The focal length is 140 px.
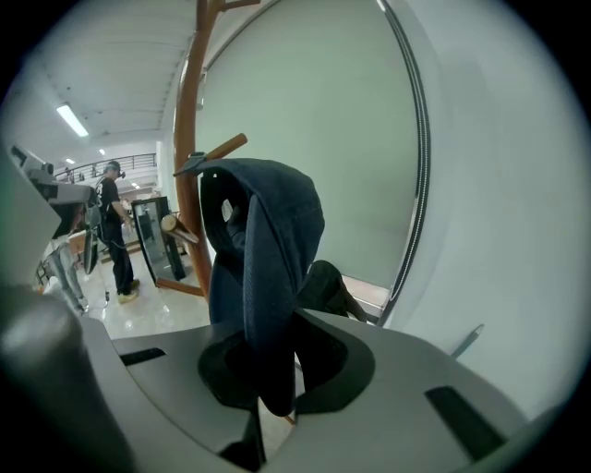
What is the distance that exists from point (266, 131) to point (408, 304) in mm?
904

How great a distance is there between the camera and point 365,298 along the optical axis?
1.910 feet

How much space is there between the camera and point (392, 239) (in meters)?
0.447

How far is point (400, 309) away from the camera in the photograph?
34.5cm

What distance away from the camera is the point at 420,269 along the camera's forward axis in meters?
0.279

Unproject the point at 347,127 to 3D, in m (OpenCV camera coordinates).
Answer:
(0.186, -0.397, 0.415)

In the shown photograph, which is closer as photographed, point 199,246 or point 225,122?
point 199,246

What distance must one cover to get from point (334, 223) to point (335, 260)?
170mm

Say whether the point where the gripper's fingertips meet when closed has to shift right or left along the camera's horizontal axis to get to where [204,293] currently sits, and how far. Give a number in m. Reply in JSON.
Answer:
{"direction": "left", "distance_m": 0.151}

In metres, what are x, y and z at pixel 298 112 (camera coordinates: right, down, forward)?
(0.009, -0.539, 0.490)

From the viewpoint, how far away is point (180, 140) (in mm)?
137

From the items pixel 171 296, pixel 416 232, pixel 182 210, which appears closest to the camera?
pixel 182 210

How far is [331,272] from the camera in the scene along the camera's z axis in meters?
0.505

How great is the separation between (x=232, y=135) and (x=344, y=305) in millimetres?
1140

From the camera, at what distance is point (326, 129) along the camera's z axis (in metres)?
0.459

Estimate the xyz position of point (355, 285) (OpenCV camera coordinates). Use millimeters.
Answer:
(268, 229, 593)

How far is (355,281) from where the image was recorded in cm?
58.7

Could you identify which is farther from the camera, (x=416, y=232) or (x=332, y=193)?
(x=332, y=193)

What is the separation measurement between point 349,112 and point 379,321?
2.784 ft

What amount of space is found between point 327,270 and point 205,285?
0.421 metres

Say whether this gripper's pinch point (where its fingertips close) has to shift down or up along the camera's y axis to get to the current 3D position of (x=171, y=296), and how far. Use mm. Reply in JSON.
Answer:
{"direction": "down", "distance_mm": 592}

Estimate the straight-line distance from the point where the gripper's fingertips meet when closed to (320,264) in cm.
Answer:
47.6

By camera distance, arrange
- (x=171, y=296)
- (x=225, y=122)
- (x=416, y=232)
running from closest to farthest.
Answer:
(x=416, y=232) → (x=225, y=122) → (x=171, y=296)

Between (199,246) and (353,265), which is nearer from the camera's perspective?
(199,246)

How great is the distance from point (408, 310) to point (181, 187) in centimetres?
51.0

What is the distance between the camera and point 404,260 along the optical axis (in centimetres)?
42.0

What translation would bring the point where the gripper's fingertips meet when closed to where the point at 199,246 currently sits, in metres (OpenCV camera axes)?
(-0.134, -0.038, 0.072)
